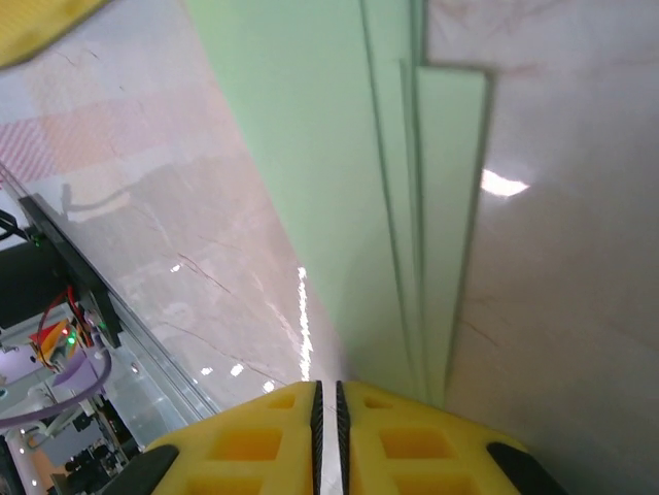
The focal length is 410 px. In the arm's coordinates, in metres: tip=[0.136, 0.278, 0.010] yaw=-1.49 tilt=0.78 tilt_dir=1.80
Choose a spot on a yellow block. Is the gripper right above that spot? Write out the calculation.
Yellow block: pixel (33, 25)
Going straight down, the gripper lands at: (346, 388)
Gap right in the image ≈ -0.046 m
Gap up in the image ≈ 0.076 m
Image right, in the arm's axes = (cos(yaw), sin(yaw)) = (cos(-1.49), sin(-1.49)) = (0.081, -0.997)
Image up, in the arm's axes = (-sin(yaw), cos(yaw)) = (0.997, 0.081)
Move = gap right · image right + gap up · image up = -0.046 · (0.081, -0.997) + 0.076 · (0.997, 0.081) = (0.072, 0.052) m
Target = tip + move = (0.136, 0.278) + (0.072, 0.052) = (0.208, 0.330) m
Length of the move = √(0.072² + 0.052²) = 0.089 m
Lined up (within 0.02 m)? 0.089 ≥ 0.02, so no
